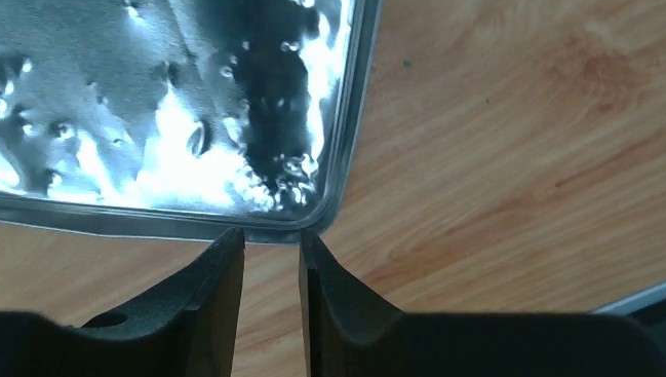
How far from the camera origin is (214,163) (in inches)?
7.13

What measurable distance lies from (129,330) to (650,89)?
0.212 m

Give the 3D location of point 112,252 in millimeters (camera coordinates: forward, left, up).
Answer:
(192, 101, -29)

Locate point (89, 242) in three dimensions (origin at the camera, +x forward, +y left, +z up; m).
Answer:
(0.189, 0.110, -0.025)

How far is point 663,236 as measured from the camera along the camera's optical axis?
0.217 m

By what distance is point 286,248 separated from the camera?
0.200 meters

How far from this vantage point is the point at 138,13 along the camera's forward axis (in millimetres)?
157

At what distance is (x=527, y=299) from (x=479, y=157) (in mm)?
80

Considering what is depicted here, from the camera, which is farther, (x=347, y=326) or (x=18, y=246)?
(x=18, y=246)

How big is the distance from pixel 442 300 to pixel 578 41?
12.5cm

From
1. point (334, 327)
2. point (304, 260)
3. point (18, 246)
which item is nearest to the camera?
point (334, 327)

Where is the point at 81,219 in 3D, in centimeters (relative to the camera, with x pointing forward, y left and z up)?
(18.2, 11.0, -1.3)

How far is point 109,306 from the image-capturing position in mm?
201

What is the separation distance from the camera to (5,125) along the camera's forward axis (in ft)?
0.544

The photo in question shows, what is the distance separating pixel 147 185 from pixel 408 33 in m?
0.123

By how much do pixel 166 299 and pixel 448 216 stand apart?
0.474 feet

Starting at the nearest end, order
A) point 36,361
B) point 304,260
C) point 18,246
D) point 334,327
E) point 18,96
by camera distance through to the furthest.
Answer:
point 36,361 → point 334,327 → point 304,260 → point 18,96 → point 18,246

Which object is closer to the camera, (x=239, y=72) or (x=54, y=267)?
(x=239, y=72)

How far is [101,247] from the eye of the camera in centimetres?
19.0

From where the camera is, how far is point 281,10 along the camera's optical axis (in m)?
0.163

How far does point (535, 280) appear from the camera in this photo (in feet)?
0.720

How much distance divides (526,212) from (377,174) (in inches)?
2.79

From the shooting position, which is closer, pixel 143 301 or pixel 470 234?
pixel 143 301
